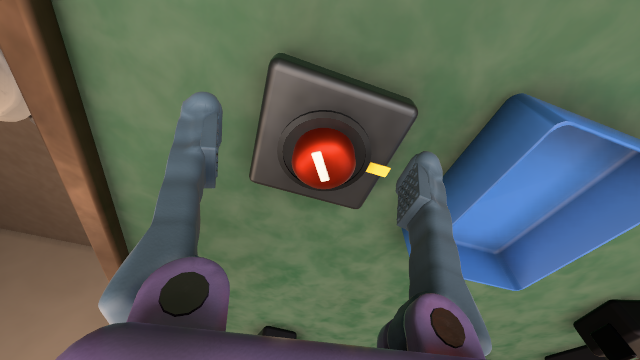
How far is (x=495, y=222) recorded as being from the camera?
1.042 feet

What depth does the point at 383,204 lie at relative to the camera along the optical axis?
1.016 ft

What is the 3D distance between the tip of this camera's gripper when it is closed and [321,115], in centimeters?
7.2

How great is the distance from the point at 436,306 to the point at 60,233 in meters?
2.646

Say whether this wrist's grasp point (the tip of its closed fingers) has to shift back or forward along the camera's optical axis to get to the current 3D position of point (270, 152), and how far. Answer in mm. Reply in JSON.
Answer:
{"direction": "forward", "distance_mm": 97}

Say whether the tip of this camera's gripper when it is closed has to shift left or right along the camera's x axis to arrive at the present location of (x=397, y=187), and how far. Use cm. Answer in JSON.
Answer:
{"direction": "right", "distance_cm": 4.6}

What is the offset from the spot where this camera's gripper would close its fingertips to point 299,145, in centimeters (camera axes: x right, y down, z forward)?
(-1.6, -1.0, 6.7)

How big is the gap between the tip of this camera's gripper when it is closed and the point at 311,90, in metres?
0.078

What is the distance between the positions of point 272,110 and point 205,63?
0.074 meters

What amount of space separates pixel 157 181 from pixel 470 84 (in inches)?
13.92

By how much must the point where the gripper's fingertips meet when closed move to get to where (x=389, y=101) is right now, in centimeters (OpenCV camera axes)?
(5.7, -4.5, 6.4)

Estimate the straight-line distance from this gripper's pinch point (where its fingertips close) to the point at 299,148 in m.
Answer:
0.070

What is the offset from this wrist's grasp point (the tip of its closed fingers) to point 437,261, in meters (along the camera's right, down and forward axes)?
(0.041, 0.047, -0.051)

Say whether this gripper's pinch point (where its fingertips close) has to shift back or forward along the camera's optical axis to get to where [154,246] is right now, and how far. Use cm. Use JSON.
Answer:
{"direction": "back", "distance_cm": 7.5}

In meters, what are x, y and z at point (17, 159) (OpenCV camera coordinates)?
(-1.712, -0.116, 1.382)

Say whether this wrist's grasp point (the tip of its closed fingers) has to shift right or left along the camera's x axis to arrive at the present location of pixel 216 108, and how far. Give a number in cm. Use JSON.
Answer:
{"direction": "left", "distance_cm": 4.6}

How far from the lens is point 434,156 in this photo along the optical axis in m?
0.128

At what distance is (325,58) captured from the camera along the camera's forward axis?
0.205 m

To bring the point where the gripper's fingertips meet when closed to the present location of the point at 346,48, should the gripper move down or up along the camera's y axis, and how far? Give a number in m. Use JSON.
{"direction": "up", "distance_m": 0.089}

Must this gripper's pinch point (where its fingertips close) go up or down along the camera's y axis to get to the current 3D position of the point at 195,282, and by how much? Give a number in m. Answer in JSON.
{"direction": "down", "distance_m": 0.041}
